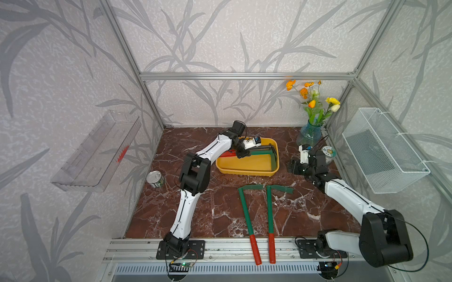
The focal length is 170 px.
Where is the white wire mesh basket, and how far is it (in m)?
(393, 168), 0.610 m
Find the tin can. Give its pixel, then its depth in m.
(154, 178), 0.919 m
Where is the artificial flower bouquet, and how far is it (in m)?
(317, 113), 0.965 m
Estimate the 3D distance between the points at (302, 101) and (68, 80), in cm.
112.3
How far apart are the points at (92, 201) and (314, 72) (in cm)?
122.0
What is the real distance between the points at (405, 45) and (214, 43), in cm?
82.0
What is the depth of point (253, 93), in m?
1.077
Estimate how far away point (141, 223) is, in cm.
82.6
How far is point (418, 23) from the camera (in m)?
0.653
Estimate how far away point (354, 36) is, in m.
0.831
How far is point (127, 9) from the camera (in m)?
0.745
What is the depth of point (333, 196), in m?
0.587
